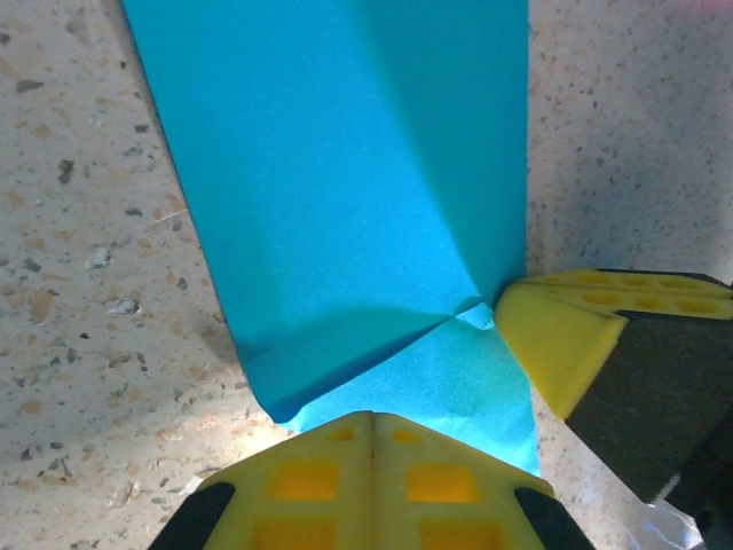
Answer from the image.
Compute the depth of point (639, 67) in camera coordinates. It's about 6.6 in away.
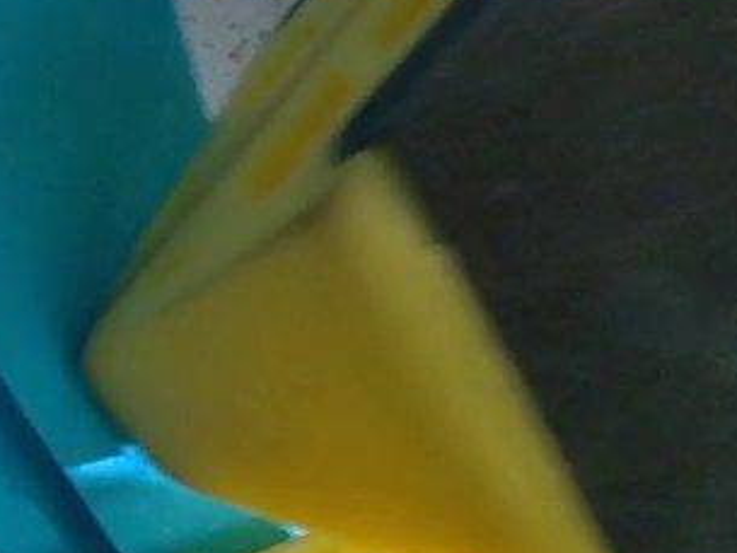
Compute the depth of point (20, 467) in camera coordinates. It's about 3.1 in away.
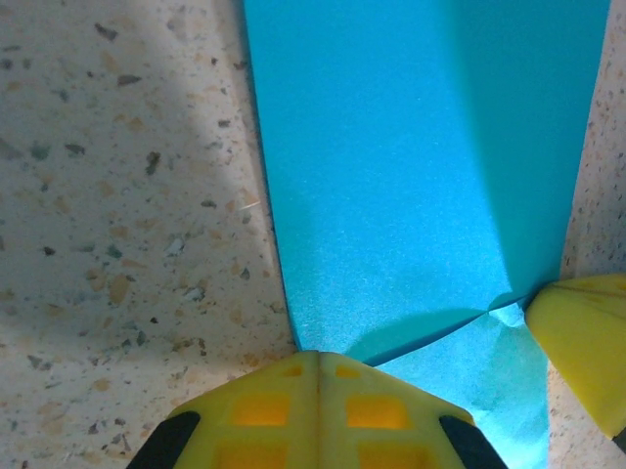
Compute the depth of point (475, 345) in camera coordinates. It's about 4.8 in away.
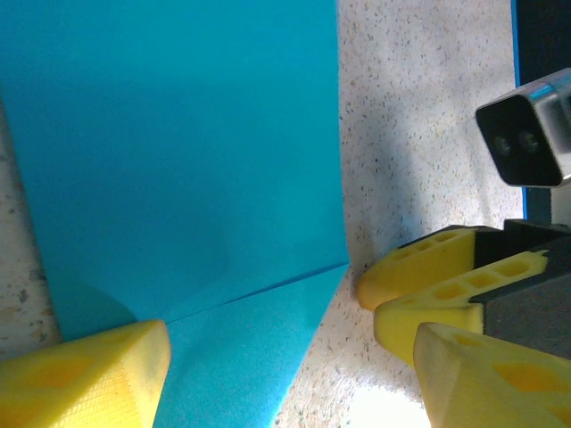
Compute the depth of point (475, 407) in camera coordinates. It's about 2.5 in away.
